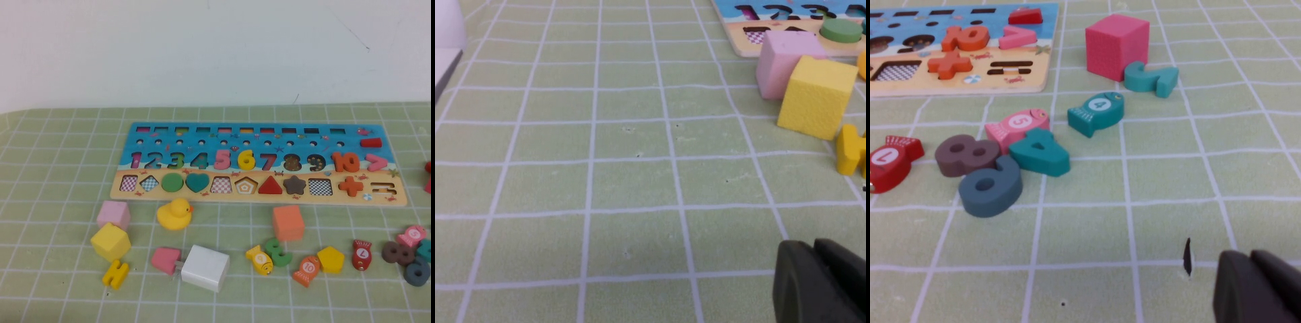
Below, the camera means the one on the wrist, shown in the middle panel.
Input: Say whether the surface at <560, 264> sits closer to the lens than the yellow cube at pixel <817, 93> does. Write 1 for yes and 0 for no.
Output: 1
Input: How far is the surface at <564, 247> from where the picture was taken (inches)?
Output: 7.4
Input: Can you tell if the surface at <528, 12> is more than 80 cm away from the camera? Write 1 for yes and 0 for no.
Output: 0
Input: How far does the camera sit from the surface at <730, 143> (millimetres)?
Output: 252
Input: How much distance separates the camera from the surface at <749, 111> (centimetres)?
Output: 28.0
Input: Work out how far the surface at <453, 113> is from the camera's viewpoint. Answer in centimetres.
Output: 26.8
